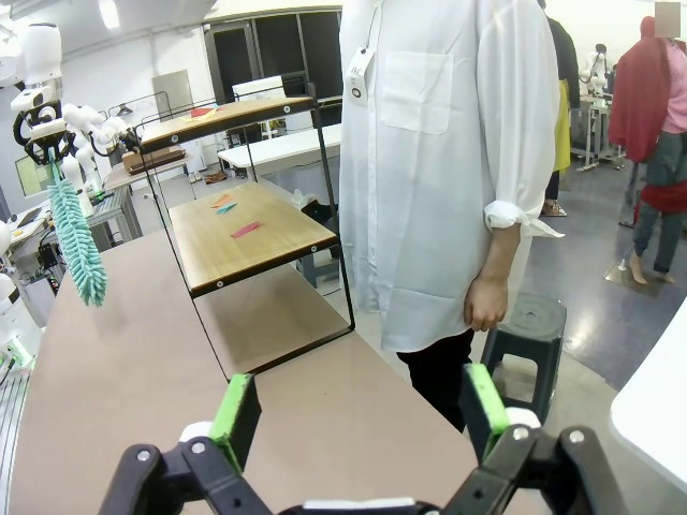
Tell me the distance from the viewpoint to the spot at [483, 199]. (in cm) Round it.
61 centimetres.

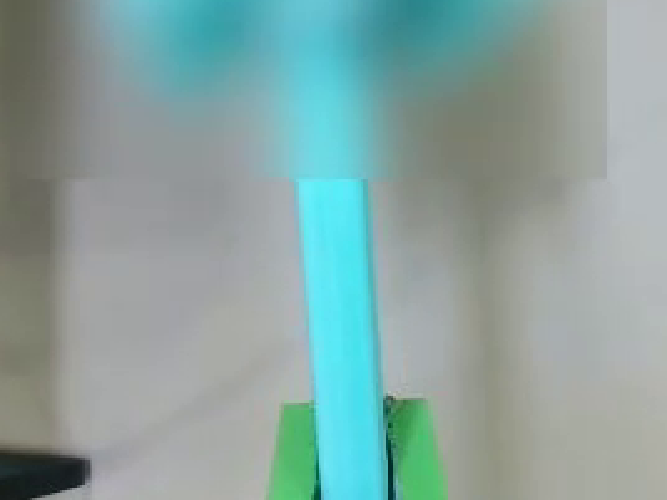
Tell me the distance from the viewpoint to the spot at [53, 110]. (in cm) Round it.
37 centimetres.

